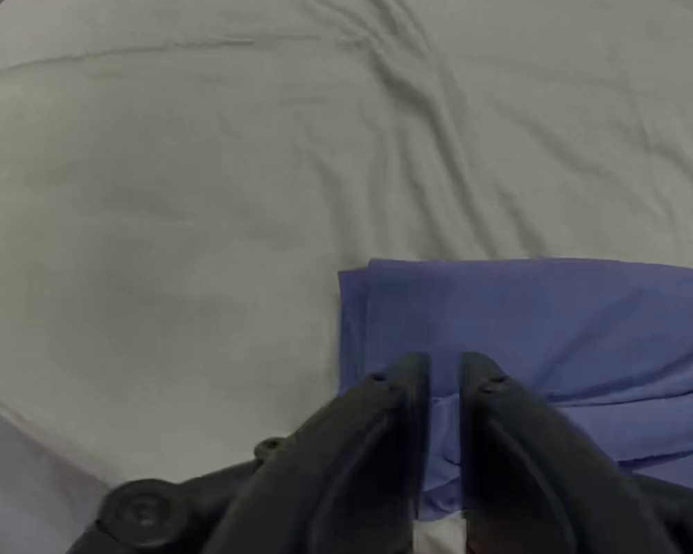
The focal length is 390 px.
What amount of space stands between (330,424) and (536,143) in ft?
0.84

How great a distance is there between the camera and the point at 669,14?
11.55 inches

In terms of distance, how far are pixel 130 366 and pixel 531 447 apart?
9.78 inches

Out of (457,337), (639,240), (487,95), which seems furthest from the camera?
(487,95)

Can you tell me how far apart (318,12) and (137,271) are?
11.03 inches

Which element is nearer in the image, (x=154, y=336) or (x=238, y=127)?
(x=154, y=336)

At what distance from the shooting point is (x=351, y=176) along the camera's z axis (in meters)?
0.26

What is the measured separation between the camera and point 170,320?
0.804ft

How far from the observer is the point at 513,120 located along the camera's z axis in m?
0.26

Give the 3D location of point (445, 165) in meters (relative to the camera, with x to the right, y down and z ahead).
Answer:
(0.067, -0.076, 0.254)

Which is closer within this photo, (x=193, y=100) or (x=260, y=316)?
(x=260, y=316)

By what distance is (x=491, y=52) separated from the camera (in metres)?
0.29

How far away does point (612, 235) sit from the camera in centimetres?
22.4

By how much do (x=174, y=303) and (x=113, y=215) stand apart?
92mm

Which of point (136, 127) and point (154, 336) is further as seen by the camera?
point (136, 127)

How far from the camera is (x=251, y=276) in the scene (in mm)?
247

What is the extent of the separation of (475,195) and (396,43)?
16.4 cm

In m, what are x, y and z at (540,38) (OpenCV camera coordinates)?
(0.177, -0.223, 0.288)

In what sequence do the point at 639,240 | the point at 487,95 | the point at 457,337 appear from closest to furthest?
the point at 457,337 → the point at 639,240 → the point at 487,95

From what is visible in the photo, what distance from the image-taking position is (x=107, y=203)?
0.28 meters

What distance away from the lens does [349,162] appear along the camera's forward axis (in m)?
0.26

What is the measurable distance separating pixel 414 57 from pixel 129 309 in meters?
0.29

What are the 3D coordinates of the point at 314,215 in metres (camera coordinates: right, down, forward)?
(-0.021, -0.039, 0.254)
